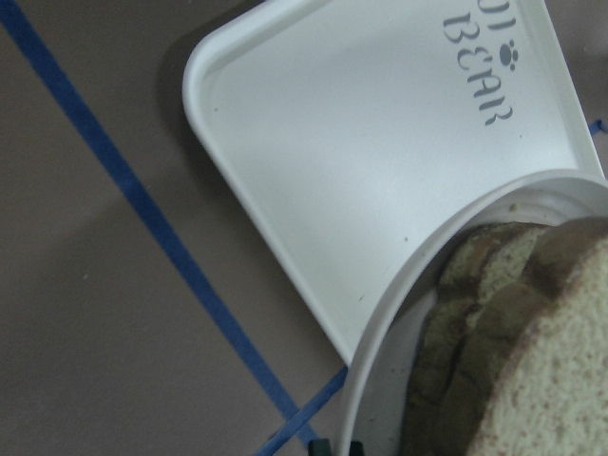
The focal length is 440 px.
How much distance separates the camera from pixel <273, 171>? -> Around 239 millimetres
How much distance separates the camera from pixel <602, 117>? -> Around 375 millimetres
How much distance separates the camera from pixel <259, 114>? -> Around 234 millimetres
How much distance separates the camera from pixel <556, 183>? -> Around 183 millimetres
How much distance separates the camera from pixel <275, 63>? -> Around 237 millimetres
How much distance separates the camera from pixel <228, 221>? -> Around 234 millimetres
